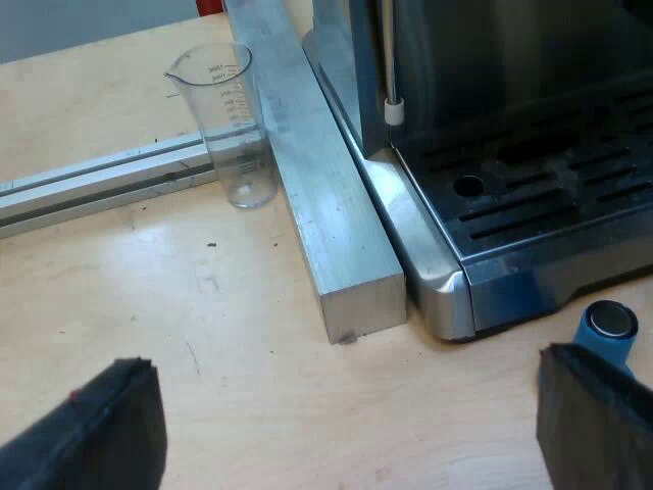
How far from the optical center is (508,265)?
13.66 inches

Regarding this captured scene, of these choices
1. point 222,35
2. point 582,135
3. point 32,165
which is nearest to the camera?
point 582,135

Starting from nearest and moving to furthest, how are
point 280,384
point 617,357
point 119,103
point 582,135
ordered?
point 617,357 < point 280,384 < point 582,135 < point 119,103

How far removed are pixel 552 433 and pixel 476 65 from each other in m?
0.329

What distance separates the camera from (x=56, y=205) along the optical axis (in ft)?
1.587

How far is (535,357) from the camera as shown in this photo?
0.367m

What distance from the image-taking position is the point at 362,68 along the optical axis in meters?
0.381

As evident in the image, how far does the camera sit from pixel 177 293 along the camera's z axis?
1.418 ft

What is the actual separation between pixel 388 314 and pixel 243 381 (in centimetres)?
9.8

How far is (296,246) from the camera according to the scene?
1.471 ft

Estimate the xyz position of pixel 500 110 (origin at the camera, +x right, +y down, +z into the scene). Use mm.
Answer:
(114, -103, 429)

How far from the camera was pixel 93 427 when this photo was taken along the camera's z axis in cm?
9.1

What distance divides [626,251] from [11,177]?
0.482 meters

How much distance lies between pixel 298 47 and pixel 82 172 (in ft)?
0.671

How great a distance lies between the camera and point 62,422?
91 millimetres

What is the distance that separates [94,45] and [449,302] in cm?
52.2

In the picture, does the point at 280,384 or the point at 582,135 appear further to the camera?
the point at 582,135

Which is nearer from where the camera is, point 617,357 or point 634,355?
point 617,357

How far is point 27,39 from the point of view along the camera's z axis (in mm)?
955

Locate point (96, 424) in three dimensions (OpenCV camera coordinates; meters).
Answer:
(-0.035, 0.024, 0.092)

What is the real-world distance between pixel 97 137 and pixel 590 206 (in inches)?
16.42

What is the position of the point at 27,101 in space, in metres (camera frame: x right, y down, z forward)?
(-0.301, -0.156, 0.610)
